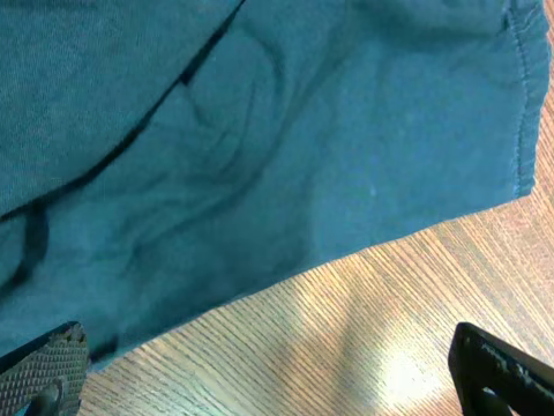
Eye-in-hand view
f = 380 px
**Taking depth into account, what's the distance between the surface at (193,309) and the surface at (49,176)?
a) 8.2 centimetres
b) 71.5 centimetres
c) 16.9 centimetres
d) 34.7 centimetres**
a

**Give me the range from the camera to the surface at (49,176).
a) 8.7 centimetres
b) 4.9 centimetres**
a

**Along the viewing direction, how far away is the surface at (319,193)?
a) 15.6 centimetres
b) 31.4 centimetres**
a

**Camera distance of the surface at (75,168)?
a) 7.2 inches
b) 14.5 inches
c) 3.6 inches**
c

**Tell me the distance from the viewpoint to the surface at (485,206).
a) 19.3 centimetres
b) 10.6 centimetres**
a

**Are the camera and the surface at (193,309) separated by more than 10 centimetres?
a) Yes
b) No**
a

